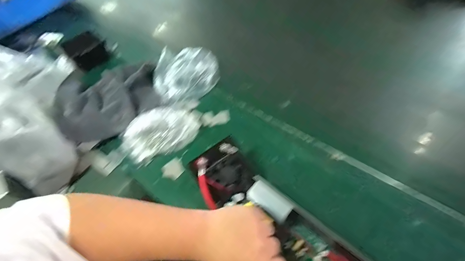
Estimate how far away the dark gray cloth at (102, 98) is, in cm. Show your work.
Opposite edges: (55, 118), (161, 101)
Real size ≈ 26.1 cm
Apparent size = √((161 − 55)² + (118 − 101)²) = 107 px
Focal length ≈ 230 px
Depth = focal length × real size / apparent size = 230 × 26.1 / 107 = 56.1 cm
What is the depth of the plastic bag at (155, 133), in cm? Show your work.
Opposite edges: (121, 149), (197, 116)
Real size ≈ 18.0 cm
Apparent size = √((197 − 121)² + (149 − 116)²) = 83 px
Depth = focal length × real size / apparent size = 230 × 18.0 / 83 = 49.9 cm
